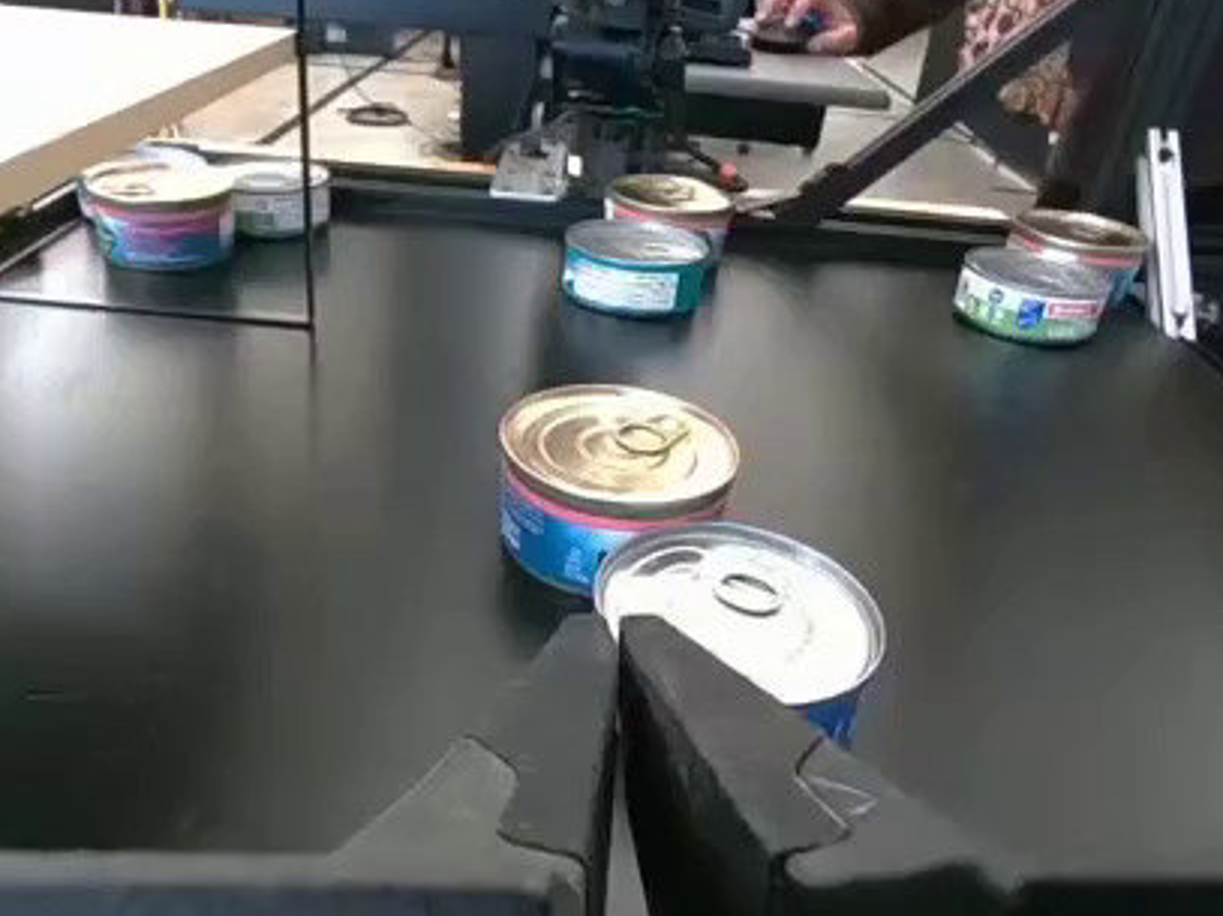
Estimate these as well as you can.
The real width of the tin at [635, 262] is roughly 8 cm.
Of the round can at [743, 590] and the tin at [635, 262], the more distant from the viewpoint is the tin.
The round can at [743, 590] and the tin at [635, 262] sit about 31 cm from each other.
